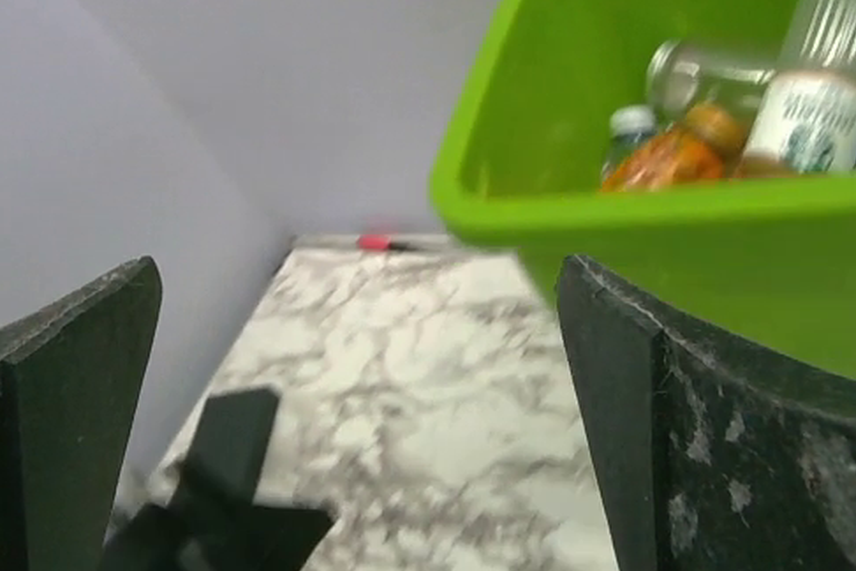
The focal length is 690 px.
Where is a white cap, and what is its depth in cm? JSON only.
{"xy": [636, 117], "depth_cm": 51.1}
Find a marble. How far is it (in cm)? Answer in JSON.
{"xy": [418, 367], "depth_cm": 77.2}
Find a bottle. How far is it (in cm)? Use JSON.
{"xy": [848, 20], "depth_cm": 36.8}
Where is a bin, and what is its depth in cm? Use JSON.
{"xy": [812, 266], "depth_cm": 28.2}
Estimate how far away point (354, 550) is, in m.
0.650
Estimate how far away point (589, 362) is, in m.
0.126
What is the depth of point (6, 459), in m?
0.089
